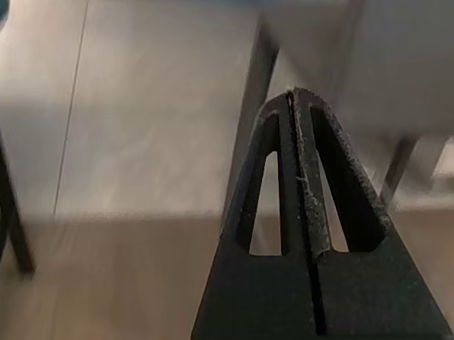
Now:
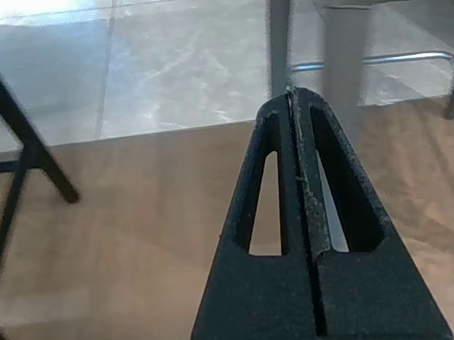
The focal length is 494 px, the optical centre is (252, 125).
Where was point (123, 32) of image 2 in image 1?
[82, 117]
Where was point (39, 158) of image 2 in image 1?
[13, 229]
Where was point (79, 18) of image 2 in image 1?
[39, 98]
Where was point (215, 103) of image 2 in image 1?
[170, 192]
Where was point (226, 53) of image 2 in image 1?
[180, 149]
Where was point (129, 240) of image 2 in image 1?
[83, 318]
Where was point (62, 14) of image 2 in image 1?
[22, 92]
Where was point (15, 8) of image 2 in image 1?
out of view
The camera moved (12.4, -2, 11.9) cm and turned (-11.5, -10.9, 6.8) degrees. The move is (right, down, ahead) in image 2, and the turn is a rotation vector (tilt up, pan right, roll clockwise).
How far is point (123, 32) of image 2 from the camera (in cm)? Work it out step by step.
In image 1: (82, 117)
Lens distortion: small
Without the rotation = (82, 117) rotated by (11.5, 10.9, -6.8) degrees = (174, 33)
Disparity in x = 174 - 123 = 51 px
Pixels from centre = 174 - 252 = -78 px
Depth = (focal length · move right - pixels from centre · move ahead) / disparity = (494 · 12.4 - (-78) · 11.9) / 51 = (6125.6 - (-928.2)) / 51 = 7053.8 / 51 = 138.3 cm
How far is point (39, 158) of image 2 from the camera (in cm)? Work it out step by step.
In image 1: (13, 229)
Lens distortion: small
Without the rotation = (13, 229) rotated by (11.5, 10.9, -6.8) degrees = (132, 145)
Disparity in x = 132 - 39 = 93 px
Pixels from centre = 132 - 252 = -120 px
Depth = (focal length · move right - pixels from centre · move ahead) / disparity = (494 · 12.4 - (-120) · 11.9) / 93 = (6125.6 - (-1428)) / 93 = 7553.6 / 93 = 81.2 cm
